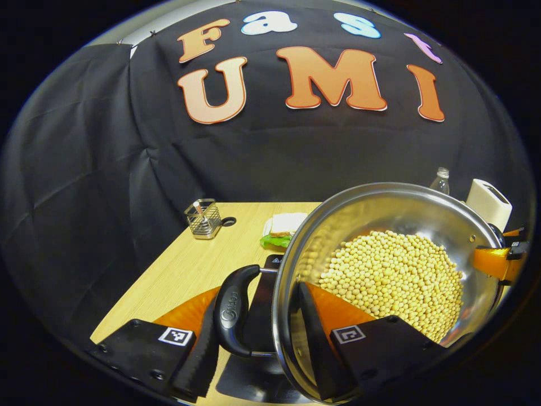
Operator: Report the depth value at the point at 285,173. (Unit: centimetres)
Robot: about 66.9 centimeters
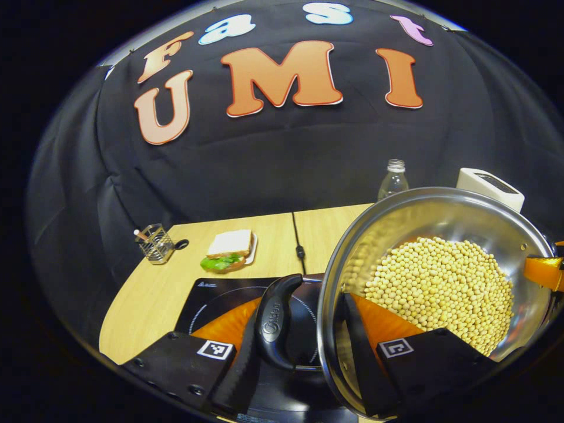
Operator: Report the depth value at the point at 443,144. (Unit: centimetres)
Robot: about 44.1 centimeters
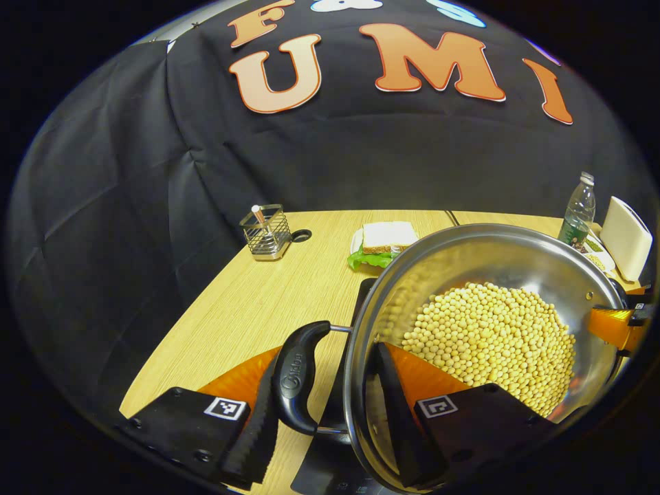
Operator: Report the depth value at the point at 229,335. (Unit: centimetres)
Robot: about 33.8 centimeters
